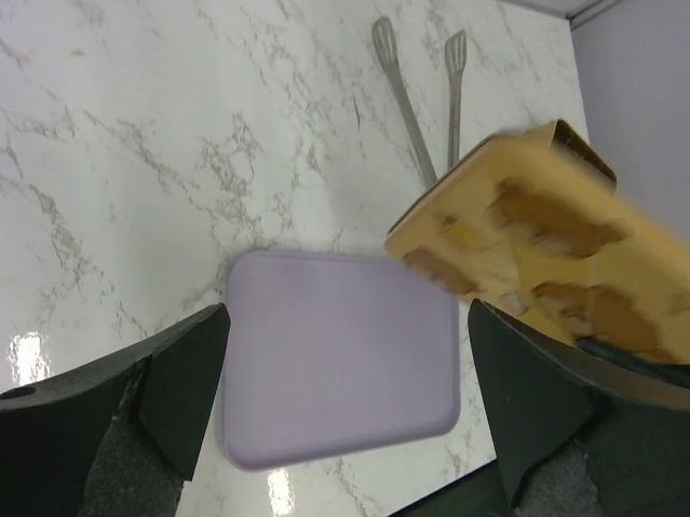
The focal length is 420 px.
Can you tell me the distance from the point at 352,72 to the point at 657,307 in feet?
1.43

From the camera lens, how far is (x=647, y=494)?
0.207 ft

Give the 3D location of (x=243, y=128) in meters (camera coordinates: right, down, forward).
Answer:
(-0.109, -0.140, 0.456)

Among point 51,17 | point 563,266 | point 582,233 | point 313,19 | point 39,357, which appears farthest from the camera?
point 313,19

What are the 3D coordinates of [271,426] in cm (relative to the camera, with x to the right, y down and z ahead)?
(-7.6, 17.4, 43.7)

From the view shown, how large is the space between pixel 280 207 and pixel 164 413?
382 millimetres

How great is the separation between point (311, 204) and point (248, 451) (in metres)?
0.27

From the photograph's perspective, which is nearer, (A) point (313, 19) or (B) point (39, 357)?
(B) point (39, 357)

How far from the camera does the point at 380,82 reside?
554mm

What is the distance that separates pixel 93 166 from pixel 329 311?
274mm

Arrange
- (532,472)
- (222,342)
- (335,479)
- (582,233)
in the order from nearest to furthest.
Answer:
(532,472), (222,342), (582,233), (335,479)

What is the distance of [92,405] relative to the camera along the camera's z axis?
0.07 metres

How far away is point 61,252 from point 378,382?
0.35 metres

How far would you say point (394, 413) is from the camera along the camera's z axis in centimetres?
51.1

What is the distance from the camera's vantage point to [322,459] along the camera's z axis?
0.45 m

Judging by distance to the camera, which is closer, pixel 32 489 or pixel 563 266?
pixel 32 489

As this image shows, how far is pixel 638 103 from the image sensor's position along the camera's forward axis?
29.81 inches

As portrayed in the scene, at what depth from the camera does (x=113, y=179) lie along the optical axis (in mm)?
390

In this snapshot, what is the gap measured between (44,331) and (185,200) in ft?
0.54

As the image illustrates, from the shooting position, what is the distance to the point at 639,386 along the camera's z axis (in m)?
0.07

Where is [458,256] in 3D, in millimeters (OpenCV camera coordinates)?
(76, -1, 284)

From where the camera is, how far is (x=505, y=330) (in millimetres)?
113

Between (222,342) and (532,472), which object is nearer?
(532,472)
